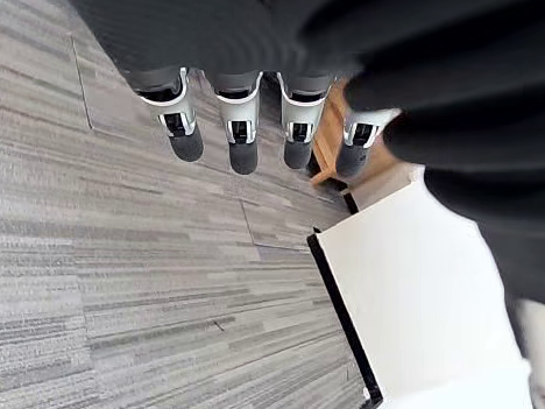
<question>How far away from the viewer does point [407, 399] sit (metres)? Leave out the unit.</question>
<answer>1.081</answer>
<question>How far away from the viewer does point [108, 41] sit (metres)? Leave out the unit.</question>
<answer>0.083</answer>
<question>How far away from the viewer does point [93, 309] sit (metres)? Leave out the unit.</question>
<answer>0.636</answer>
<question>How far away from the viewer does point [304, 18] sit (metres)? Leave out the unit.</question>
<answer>0.056</answer>
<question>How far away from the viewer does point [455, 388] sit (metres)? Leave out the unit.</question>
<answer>1.019</answer>
